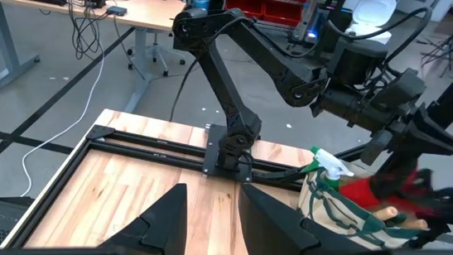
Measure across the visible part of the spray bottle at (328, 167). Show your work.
Real size ≈ 4.8 cm
Endpoints: (323, 178), (335, 157)
Size in pixels = √((335 − 323)² + (178 − 157)²) = 24 px
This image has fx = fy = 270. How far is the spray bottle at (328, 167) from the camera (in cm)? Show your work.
Distance from the camera = focal length × real size ÷ size in pixels = 270 × 4.8 ÷ 24 = 54.0 cm
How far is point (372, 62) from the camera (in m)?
0.42
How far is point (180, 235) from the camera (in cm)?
8.5
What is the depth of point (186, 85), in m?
2.78
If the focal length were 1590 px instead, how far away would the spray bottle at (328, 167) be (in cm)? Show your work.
Distance from the camera = focal length × real size ÷ size in pixels = 1590 × 4.8 ÷ 24 = 318.0 cm
